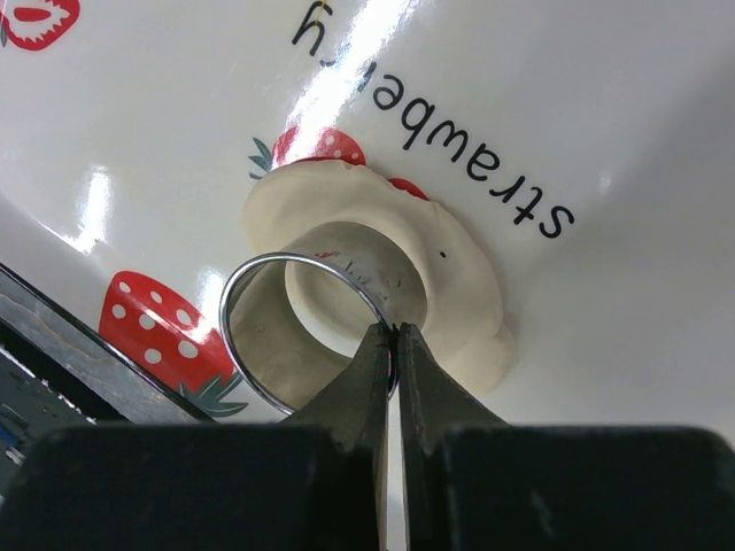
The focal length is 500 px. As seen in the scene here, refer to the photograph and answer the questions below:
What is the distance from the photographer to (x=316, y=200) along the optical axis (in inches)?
6.88

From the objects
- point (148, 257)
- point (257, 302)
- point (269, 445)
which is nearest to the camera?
point (269, 445)

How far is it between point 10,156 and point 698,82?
25.9 centimetres

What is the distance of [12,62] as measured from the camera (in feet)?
0.664

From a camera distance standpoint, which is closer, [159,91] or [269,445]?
[269,445]

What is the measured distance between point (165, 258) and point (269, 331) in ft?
0.226

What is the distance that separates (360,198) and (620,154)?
3.26 inches

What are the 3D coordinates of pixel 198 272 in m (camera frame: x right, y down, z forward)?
(-0.070, -0.001, 0.212)

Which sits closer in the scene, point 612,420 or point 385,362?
point 385,362

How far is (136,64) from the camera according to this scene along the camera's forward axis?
0.609ft

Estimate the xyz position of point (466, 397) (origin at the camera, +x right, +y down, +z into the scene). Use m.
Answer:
(0.018, 0.022, 0.089)

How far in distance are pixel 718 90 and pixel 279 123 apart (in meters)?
0.135

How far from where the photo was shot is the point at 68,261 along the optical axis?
0.232 metres

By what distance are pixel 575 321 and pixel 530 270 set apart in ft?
0.080

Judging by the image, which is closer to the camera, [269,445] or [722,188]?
[269,445]

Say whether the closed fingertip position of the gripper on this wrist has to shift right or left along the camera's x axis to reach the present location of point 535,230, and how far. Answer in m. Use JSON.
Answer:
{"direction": "right", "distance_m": 0.046}

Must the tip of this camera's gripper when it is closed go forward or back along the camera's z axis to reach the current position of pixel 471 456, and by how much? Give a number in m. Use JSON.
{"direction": "back", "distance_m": 0.117}

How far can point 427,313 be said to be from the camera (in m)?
0.172

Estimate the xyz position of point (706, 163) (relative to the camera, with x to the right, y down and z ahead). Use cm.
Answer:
(9.7, -3.2, 13.5)

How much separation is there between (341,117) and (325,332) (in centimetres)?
7.8

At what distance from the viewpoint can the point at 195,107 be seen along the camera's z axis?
0.604 ft

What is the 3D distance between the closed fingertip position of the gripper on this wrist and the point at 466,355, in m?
0.040

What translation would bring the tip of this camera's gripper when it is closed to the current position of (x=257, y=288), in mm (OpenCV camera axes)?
(-45, -13, 18)

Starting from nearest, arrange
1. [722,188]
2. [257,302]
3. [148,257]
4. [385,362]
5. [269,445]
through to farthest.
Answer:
[269,445] < [385,362] < [722,188] < [257,302] < [148,257]

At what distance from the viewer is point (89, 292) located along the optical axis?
9.08 inches

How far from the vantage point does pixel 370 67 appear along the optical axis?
15.8 cm

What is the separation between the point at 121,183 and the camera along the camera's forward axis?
0.679 ft
